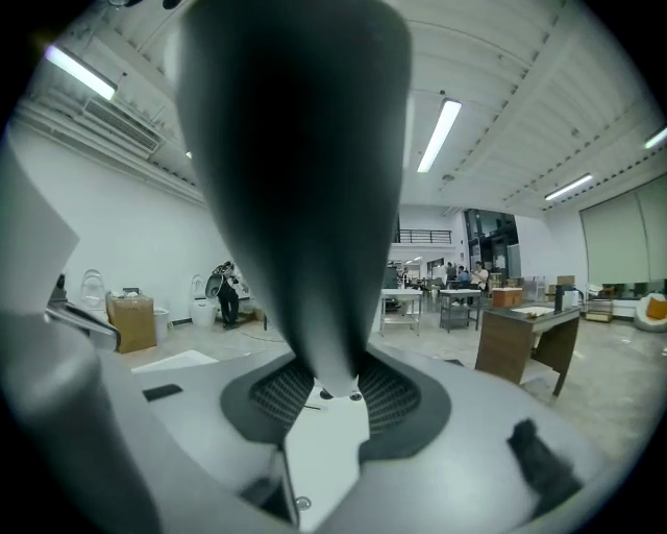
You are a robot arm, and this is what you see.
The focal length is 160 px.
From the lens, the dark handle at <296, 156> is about 0.03m away.
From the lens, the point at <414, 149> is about 1.97m away.
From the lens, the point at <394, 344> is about 2.29m away.
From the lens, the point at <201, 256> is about 3.04m away.
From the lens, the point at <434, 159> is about 1.69m away.
